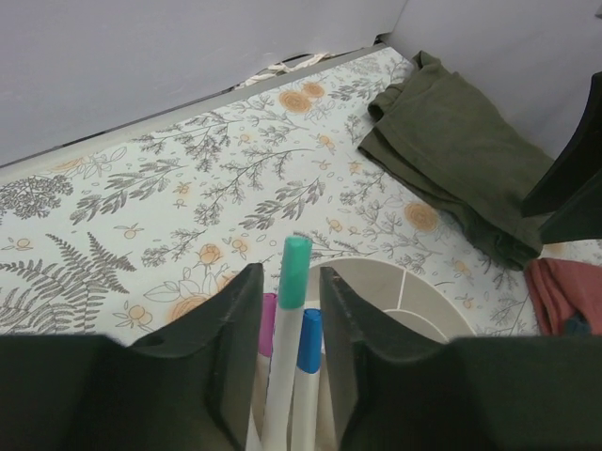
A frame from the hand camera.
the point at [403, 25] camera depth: 24 inches.
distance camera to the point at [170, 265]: 12 inches.
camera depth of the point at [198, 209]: 13 inches.
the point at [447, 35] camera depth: 22 inches.
